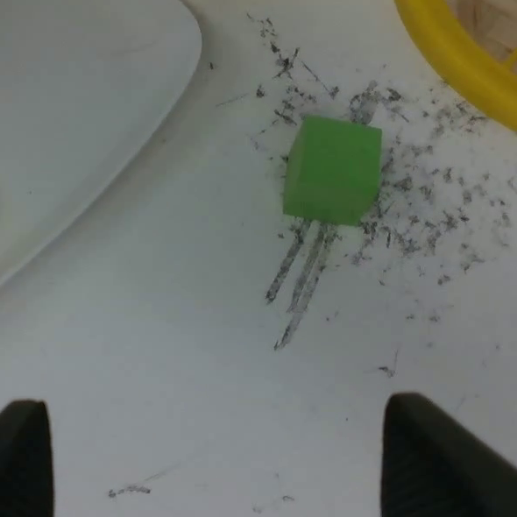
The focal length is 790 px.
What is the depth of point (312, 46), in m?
0.412
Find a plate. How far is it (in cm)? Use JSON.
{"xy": [4, 60], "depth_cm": 38.3}
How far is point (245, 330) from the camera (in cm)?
34.7
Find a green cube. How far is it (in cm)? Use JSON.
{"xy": [331, 185], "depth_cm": 34.2}
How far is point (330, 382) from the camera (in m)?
0.342
